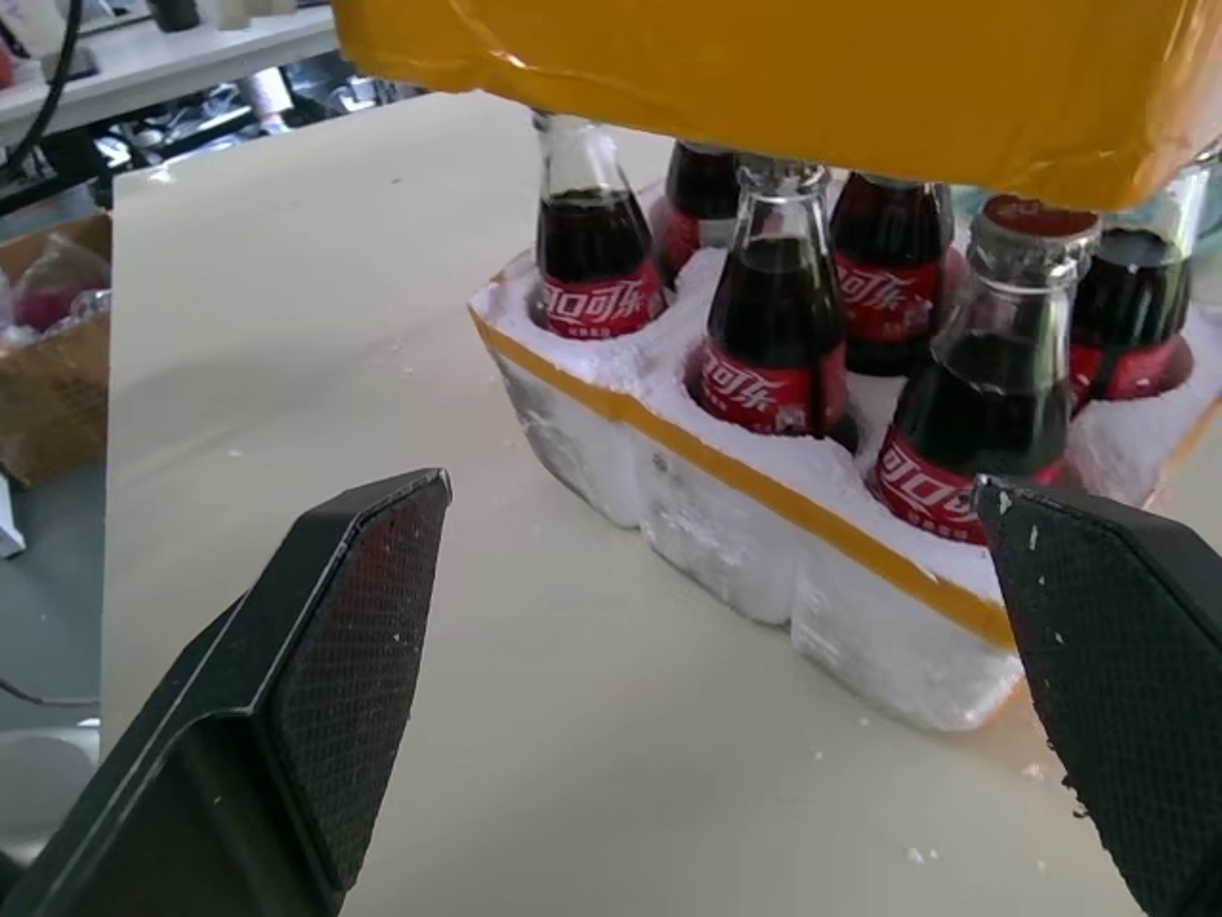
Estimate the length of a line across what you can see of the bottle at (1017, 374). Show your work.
Real size ≈ 3.8 cm
Edges: (932, 343), (1068, 393)
Apparent size = √((1068 − 932)² + (393 − 343)²) = 145 px
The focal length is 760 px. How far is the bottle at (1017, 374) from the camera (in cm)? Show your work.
Depth = focal length × real size ÷ apparent size = 760 × 3.8 ÷ 145 = 19.9 cm
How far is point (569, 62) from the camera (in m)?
0.183
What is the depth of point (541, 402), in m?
0.323
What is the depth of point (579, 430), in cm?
31.3
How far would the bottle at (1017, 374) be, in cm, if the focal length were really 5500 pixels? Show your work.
Depth = focal length × real size ÷ apparent size = 5500 × 3.8 ÷ 145 = 144.1 cm
